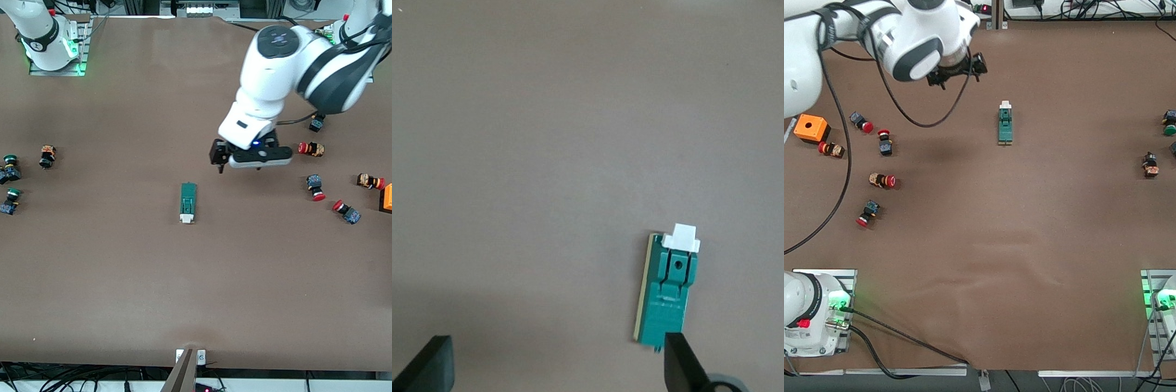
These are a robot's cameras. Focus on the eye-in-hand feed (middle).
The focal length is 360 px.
Check: the load switch @ (668,290) lies to the left of the end effector? Return a boolean. Answer: false
Estimate how much forward motion is left before the fingertips draw even with the load switch @ (668,290). Use mm. Answer: Estimated 208 mm.
